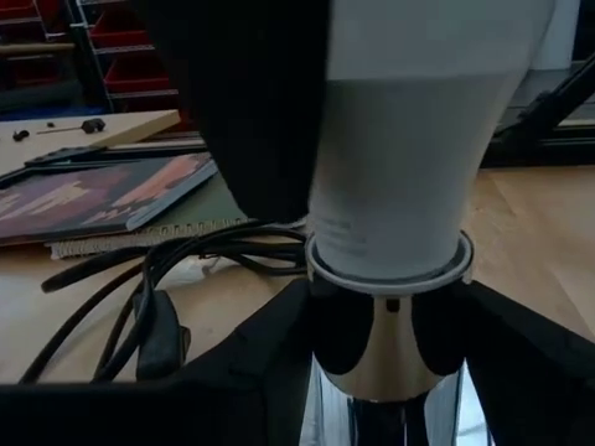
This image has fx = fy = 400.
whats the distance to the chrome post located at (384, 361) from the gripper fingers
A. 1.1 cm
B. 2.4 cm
B. 2.4 cm
